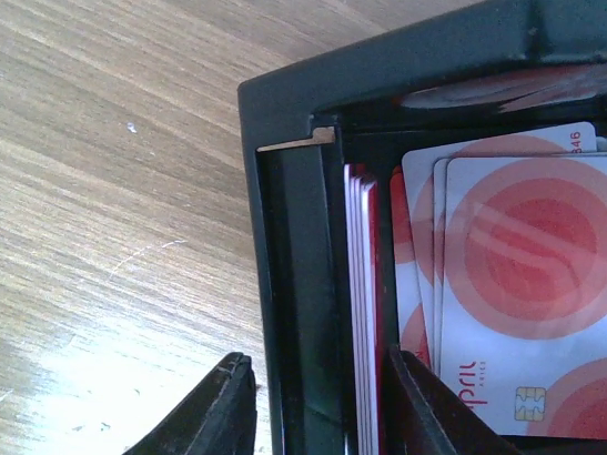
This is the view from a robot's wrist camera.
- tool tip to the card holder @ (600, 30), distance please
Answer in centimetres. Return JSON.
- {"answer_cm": 7.9}
